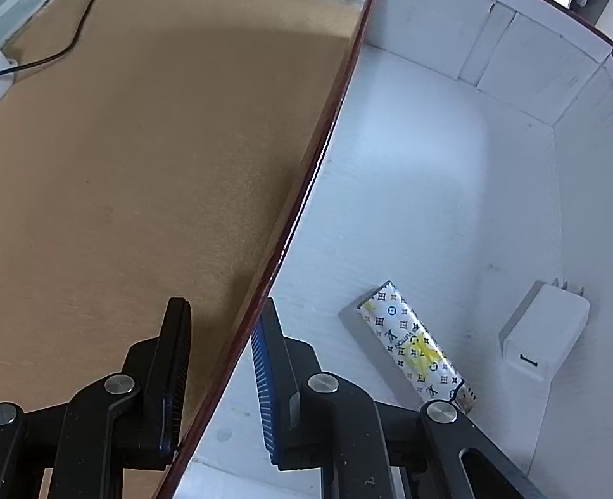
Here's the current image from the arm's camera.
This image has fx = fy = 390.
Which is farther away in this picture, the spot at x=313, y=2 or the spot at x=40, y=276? the spot at x=313, y=2
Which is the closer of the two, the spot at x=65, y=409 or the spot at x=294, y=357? the spot at x=65, y=409
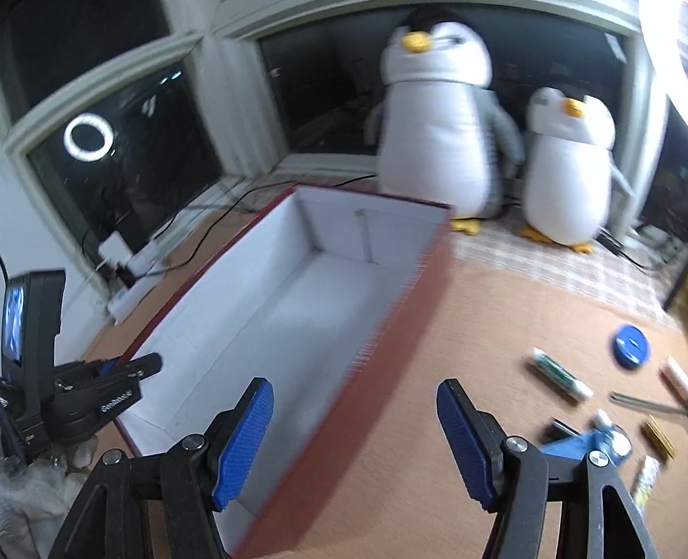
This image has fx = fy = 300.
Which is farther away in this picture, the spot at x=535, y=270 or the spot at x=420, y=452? the spot at x=535, y=270
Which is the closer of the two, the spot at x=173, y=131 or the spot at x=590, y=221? the spot at x=590, y=221
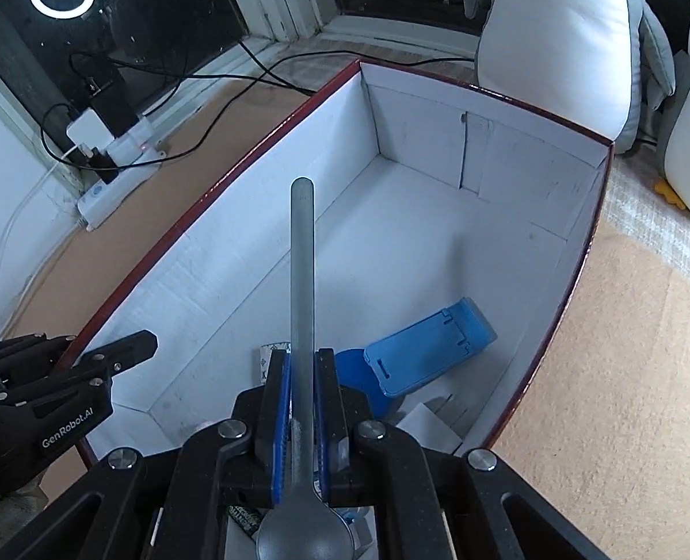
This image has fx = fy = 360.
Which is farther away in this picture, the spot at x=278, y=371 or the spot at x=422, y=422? the spot at x=422, y=422
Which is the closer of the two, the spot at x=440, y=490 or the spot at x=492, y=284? the spot at x=440, y=490
